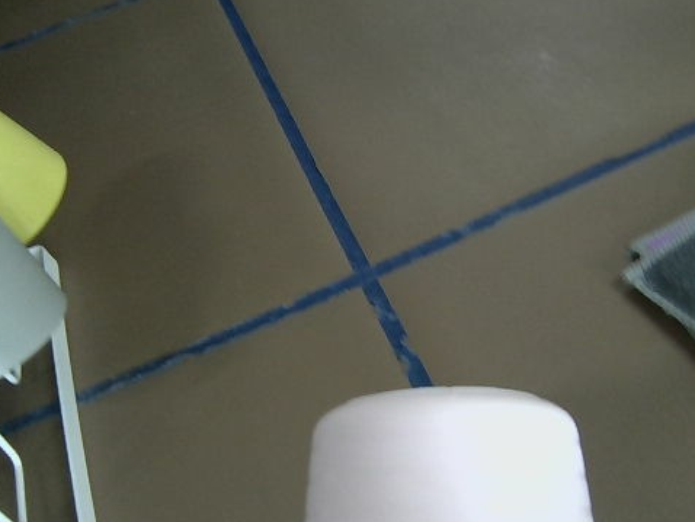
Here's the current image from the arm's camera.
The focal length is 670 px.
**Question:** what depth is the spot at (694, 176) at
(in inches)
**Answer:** About 14.2 in.

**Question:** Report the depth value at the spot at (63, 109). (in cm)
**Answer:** About 53.8 cm.

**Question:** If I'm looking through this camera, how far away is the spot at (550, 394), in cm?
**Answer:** About 30.1 cm.

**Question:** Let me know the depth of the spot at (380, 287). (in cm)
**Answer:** About 36.1 cm.

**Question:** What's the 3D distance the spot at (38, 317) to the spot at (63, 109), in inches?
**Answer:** About 12.2 in.

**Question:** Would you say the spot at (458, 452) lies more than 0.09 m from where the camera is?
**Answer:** Yes.

